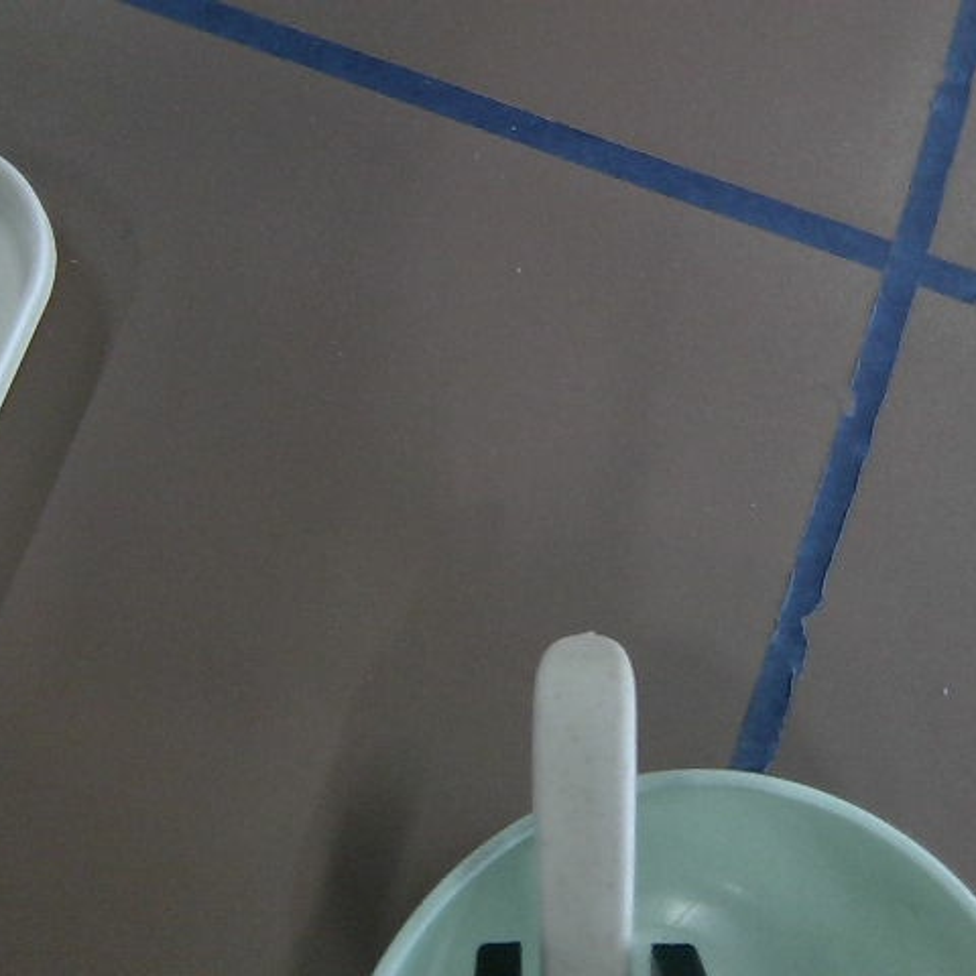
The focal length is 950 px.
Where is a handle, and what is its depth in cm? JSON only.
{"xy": [586, 796], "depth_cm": 15.0}
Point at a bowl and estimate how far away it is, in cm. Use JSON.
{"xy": [846, 865], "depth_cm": 20.0}
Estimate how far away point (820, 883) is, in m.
0.206
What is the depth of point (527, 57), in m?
0.265
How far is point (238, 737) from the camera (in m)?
0.228
